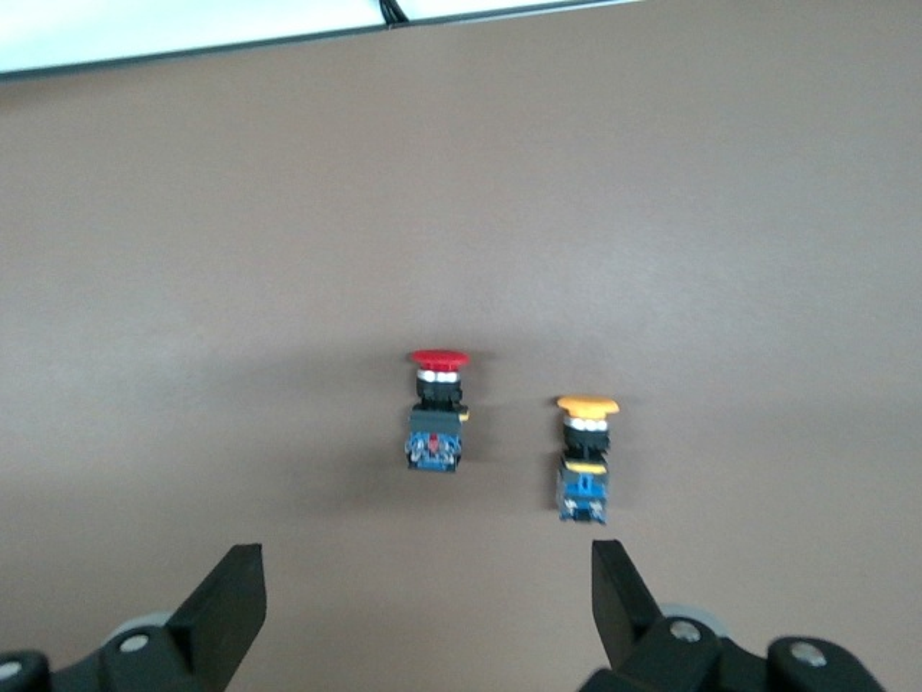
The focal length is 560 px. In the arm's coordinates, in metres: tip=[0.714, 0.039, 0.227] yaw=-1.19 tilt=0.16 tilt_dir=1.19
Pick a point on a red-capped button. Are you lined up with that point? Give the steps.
Red-capped button: at (440, 361)
Going straight down, the gripper lands at: (484, 431)
Offset right in the image ~ -0.025 m
Offset up in the image ~ 0.051 m
Image right, in the arm's axes = (cos(yaw), sin(yaw)) = (cos(-1.19), sin(-1.19)) = (0.372, -0.928)
Image up, in the arm's axes = (-sin(yaw), cos(yaw)) = (0.928, 0.372)
Move = offset right * image right + offset up * image up = -0.025 * (0.372, -0.928) + 0.051 * (0.928, 0.372) = (0.038, 0.042) m
Goal = tip + move = (0.714, 0.039) + (0.038, 0.042) = (0.752, 0.081) m
Distance to move = sqrt(0.038**2 + 0.042**2) = 0.057 m
Lined up (within 0.02 m)? 0.057 >= 0.02, so no
